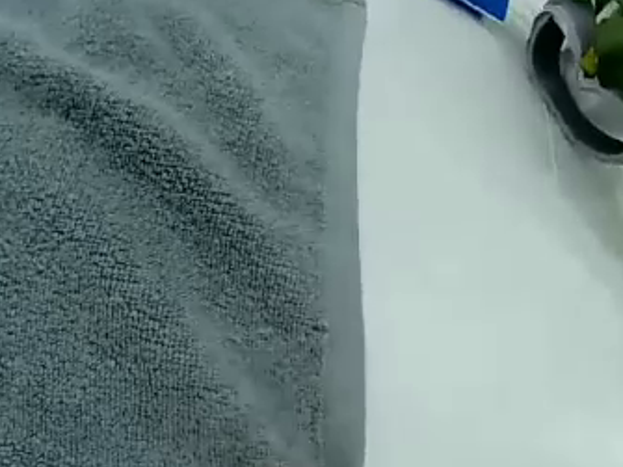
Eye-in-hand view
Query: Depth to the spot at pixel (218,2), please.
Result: Maybe 6.5 in.
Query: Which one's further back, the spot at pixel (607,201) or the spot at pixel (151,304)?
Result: The spot at pixel (607,201) is the farther one.
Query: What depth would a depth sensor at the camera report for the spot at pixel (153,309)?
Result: The depth is 4.1 in.
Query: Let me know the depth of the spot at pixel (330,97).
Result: Its depth is about 6.6 in.
